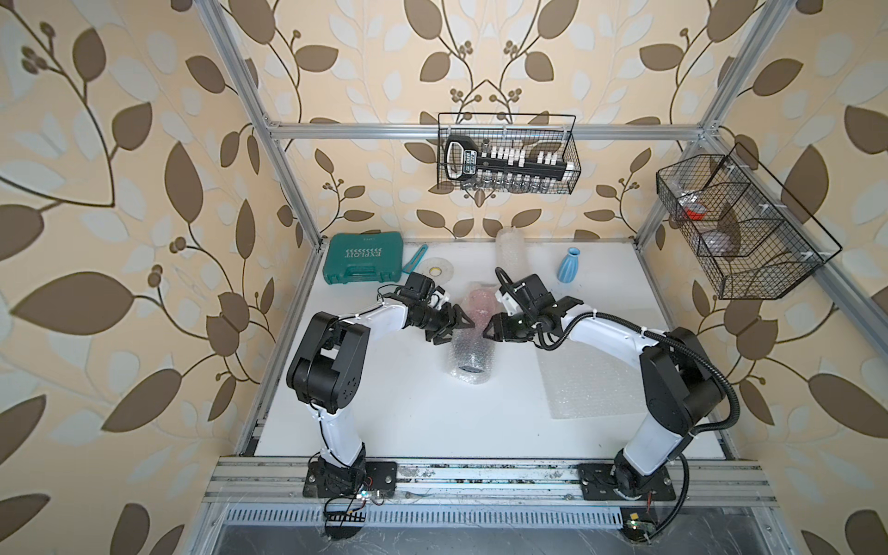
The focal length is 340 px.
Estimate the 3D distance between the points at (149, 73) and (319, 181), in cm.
48.7
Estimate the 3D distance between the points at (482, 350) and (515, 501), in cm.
32.6
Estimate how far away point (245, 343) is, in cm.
88.3
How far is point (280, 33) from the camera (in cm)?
77.7
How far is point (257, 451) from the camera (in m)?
0.806
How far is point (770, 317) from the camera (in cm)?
75.6
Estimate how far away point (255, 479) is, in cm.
77.2
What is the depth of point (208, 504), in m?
0.735
